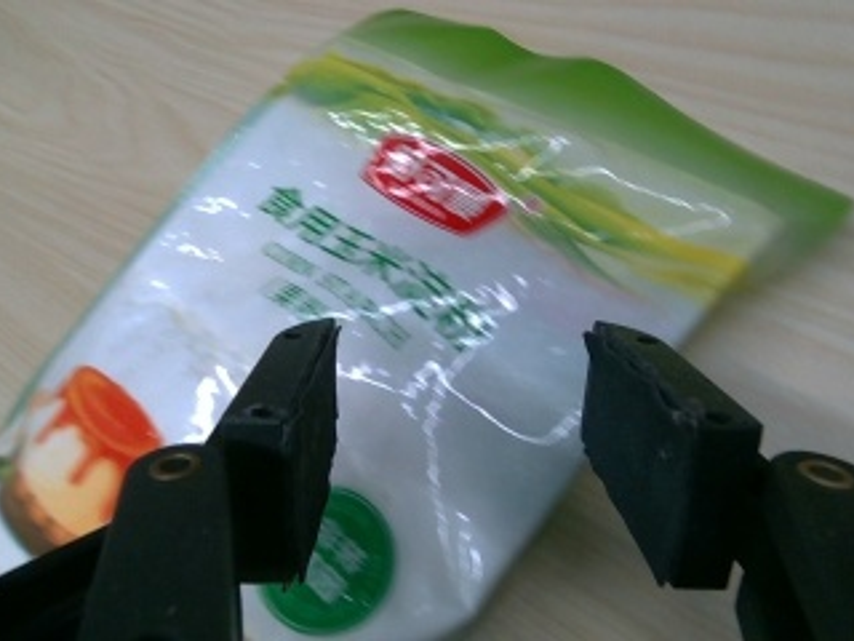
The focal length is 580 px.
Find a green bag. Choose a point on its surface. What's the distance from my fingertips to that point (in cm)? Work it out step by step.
Where the fingertips would meet: pixel (451, 354), depth ≈ 11.2 cm
Green bag: pixel (401, 321), depth ≈ 12.7 cm
Ahead = object depth − fingertip depth = 12.7 − 11.2 = 1.5 cm
Right of the fingertips ≈ -1.0 cm
Down from the fingertips ≈ -0.6 cm
Straight-line distance = √(ahead² + right² + down²) = √(1.5² + (-1.0)² + (-0.6)²) = 1.9 cm
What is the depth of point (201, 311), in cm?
13.0
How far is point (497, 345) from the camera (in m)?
0.126
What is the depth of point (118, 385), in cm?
12.2
